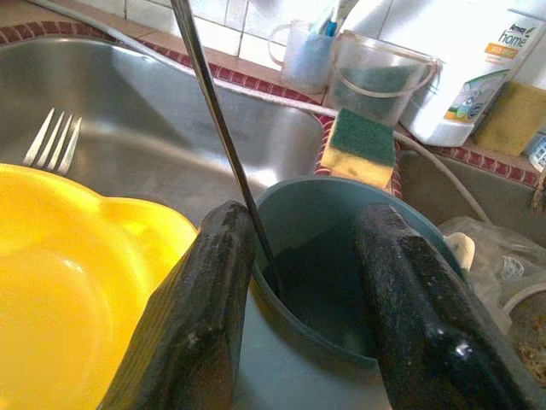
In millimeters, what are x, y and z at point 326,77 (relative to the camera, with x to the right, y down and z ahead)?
(72, -168, 473)

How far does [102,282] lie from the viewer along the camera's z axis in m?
0.151

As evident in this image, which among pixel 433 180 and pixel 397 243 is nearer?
pixel 397 243

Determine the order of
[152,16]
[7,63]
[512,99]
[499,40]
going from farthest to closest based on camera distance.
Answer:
[152,16] > [512,99] > [7,63] > [499,40]

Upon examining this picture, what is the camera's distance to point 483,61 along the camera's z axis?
38.4 centimetres

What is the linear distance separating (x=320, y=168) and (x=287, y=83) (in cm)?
19.5

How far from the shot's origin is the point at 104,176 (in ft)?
1.632

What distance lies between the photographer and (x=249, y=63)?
1.740 feet

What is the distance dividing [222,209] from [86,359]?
10.5 centimetres

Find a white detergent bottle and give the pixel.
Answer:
[478, 72]

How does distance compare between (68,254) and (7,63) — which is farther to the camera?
(7,63)

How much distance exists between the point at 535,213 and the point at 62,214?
1.850 ft

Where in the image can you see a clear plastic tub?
(380,81)

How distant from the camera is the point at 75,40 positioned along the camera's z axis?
1.536ft

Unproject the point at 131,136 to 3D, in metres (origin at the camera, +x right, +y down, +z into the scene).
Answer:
(-0.224, -0.100, 0.542)

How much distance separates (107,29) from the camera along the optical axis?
480 millimetres

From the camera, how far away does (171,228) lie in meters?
0.149

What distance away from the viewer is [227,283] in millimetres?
65

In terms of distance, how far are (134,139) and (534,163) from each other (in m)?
0.597
